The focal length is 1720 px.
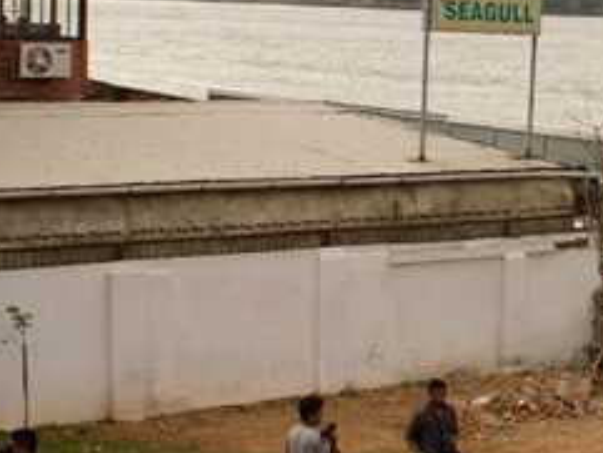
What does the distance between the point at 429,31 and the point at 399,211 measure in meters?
3.31

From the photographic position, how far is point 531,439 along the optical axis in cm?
2080

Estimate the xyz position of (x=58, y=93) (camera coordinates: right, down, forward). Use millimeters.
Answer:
(-4293, -2363, 31144)

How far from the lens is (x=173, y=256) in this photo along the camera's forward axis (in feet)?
69.8

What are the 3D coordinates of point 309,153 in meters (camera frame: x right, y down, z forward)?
(0.11, -1.04, 24.68)

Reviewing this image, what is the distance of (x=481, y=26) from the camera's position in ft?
83.6

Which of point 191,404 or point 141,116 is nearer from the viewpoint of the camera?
point 191,404

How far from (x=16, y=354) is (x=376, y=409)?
15.3 feet

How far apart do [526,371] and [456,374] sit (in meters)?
1.17

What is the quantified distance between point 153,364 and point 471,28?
304 inches

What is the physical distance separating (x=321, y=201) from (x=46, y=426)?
4601mm

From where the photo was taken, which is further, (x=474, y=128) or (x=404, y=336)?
(x=474, y=128)

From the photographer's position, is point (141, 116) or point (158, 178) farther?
point (141, 116)

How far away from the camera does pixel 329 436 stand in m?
15.1

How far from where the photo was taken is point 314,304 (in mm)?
22032

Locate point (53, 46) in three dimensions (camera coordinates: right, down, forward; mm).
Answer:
(-4344, -3181, 30866)

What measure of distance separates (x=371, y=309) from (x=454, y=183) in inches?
87.3

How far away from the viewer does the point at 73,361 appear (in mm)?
20351

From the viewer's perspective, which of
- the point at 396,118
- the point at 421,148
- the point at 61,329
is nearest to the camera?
the point at 61,329

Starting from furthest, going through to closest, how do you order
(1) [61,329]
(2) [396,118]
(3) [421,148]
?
(2) [396,118]
(3) [421,148]
(1) [61,329]

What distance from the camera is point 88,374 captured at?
20496 millimetres

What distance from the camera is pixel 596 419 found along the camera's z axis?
21838mm

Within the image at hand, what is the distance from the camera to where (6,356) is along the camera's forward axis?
19.8 metres
